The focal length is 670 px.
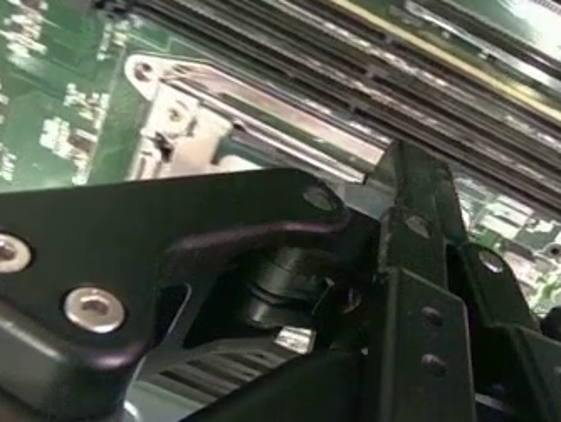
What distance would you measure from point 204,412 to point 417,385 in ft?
0.08

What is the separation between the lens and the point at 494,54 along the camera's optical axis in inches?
6.40

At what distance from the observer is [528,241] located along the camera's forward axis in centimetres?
19.0

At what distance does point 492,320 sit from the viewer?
10.3cm

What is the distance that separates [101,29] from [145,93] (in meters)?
0.02

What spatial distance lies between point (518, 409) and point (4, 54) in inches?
6.56

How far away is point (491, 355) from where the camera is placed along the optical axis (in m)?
0.10

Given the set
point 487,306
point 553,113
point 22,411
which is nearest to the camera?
point 22,411

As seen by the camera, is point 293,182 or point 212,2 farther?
point 212,2

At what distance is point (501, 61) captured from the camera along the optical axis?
0.535 feet

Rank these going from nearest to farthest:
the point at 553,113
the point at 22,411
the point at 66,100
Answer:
the point at 22,411
the point at 553,113
the point at 66,100

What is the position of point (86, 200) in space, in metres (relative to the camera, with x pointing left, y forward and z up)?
(0.024, 0.089, 0.001)

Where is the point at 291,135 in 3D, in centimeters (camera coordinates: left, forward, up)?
(-0.3, 18.4, 2.1)

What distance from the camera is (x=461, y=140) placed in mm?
178

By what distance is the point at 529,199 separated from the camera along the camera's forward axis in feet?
0.58

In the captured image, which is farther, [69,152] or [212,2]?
[69,152]

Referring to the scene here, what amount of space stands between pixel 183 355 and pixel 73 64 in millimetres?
116

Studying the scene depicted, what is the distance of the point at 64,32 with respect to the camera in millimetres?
186

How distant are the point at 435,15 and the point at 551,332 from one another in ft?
0.28

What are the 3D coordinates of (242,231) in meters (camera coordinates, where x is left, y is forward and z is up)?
(0.005, 0.098, -0.003)

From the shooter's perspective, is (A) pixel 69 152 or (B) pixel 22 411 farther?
(A) pixel 69 152

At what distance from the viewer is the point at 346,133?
0.596 ft

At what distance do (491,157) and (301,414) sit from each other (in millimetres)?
123
